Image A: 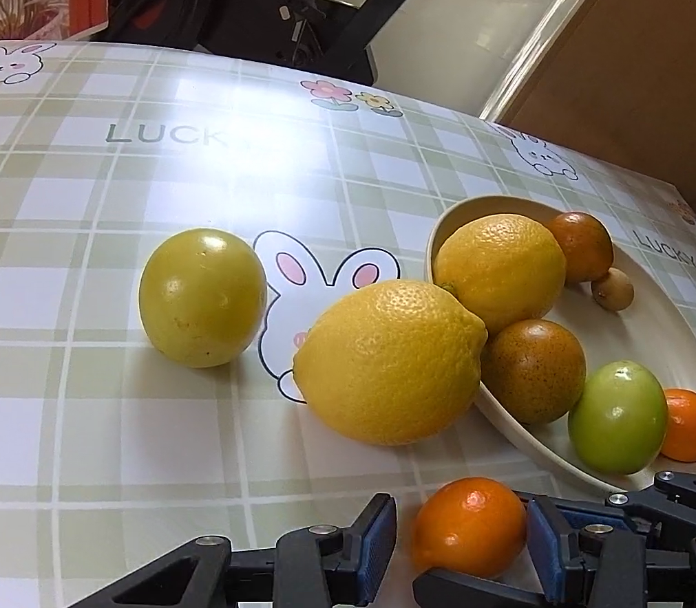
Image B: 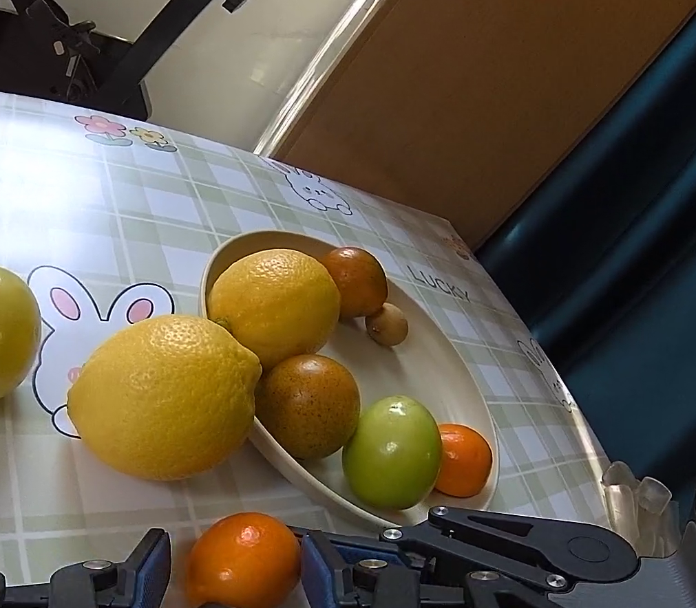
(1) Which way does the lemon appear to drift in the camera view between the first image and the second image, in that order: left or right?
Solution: Left.
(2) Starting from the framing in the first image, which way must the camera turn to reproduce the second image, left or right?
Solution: Right.
